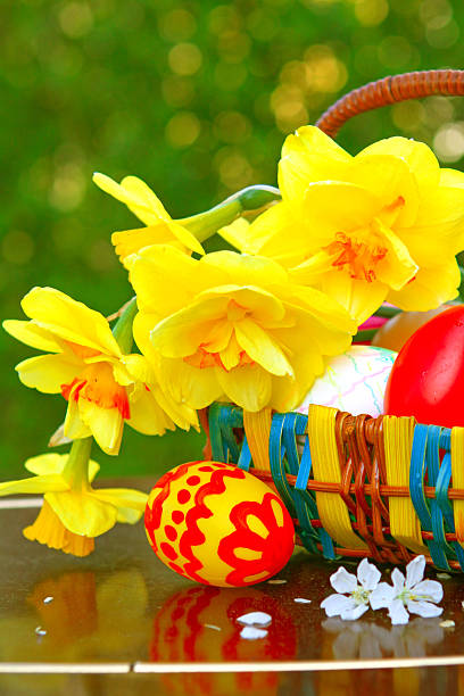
**Question:** Is the breadth of the yellow daffodil near x=233, y=328 smaller than 15cm?
a) No b) Yes
**Answer:** b)

**Question:** Let's figure out how wide the red and yellow painted easter egg near x=218, y=524 is.
a) 3cm b) 14cm c) 4cm d) 8cm
**Answer:** c)

**Question:** Please determine how far apart the white patterned easter egg near x=353, y=381 and the red and yellow painted easter egg near x=218, y=524 are.
a) 17cm b) 8cm
**Answer:** b)

